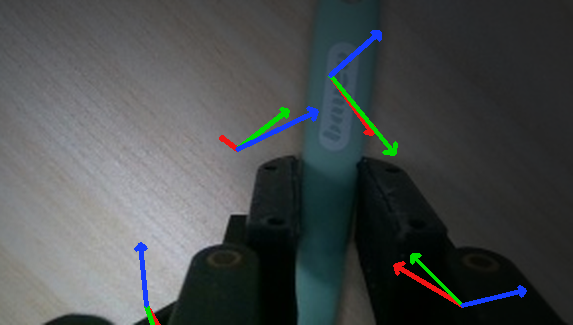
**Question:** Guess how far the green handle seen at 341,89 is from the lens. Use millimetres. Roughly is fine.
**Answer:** 103 millimetres.

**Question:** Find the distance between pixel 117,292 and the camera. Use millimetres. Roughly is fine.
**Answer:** 117 millimetres.

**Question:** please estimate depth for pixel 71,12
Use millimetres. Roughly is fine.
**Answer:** 104 millimetres.

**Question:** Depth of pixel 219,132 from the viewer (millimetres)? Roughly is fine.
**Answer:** 109 millimetres.

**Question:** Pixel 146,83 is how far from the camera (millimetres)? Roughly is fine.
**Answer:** 107 millimetres.

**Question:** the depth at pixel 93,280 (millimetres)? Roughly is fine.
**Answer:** 116 millimetres.

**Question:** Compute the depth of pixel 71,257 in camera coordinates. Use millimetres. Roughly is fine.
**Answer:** 115 millimetres.

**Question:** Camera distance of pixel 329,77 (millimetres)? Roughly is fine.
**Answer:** 103 millimetres.

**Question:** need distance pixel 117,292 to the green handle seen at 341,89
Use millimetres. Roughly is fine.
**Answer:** 81 millimetres.

